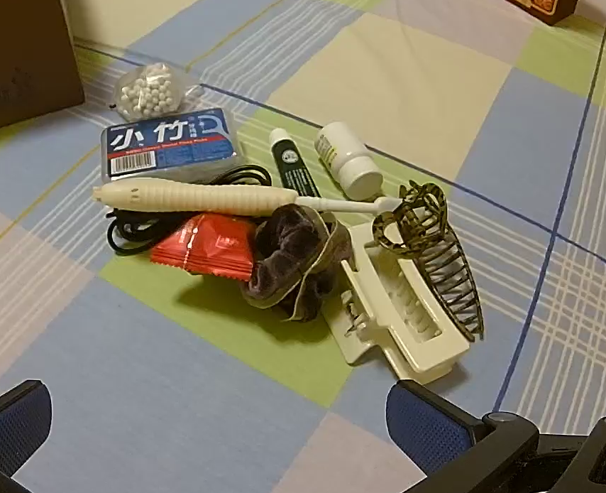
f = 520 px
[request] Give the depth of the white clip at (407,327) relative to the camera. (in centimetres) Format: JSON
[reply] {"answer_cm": 26.2}
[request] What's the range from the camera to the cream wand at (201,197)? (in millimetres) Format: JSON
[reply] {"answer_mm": 277}
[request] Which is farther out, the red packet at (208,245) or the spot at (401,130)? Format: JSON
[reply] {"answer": "spot at (401,130)"}
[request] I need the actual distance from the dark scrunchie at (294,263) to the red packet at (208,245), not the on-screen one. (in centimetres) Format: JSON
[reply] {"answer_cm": 4.3}
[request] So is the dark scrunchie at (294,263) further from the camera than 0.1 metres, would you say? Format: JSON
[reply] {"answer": true}
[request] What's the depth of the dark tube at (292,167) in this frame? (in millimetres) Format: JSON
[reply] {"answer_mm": 331}
